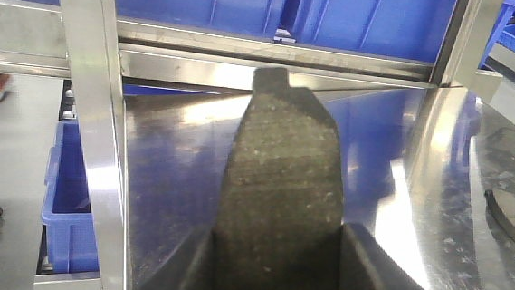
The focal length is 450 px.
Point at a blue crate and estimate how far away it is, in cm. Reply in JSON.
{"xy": [67, 217], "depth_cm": 84.2}
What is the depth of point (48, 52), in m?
0.635
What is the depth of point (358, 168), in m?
0.584
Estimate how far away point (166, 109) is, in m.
0.645
